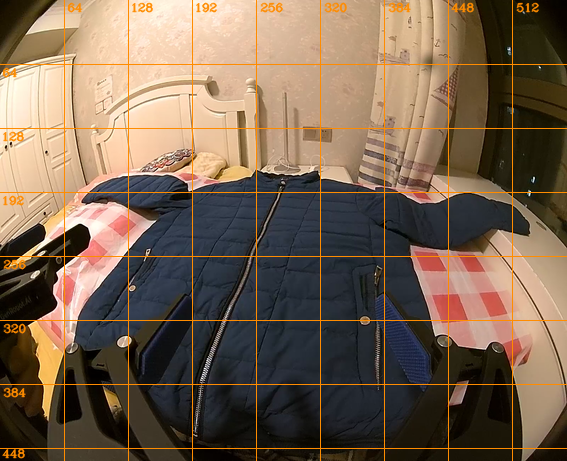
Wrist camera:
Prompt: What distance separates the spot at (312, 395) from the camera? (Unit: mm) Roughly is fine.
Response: 169

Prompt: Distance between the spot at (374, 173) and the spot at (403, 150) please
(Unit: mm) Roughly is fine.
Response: 242

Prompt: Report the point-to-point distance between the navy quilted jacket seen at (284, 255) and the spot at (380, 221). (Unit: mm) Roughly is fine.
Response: 213

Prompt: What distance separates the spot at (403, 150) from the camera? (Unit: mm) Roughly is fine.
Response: 722

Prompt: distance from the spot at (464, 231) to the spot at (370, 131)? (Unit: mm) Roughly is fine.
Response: 749

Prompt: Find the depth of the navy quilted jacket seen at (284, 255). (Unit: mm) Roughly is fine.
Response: 344

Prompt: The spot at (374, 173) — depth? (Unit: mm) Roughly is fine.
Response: 957

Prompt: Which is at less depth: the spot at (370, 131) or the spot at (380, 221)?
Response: spot at (380, 221)

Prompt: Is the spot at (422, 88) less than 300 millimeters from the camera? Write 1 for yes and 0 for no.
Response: 0

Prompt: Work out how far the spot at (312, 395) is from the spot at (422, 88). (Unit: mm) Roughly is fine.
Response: 781

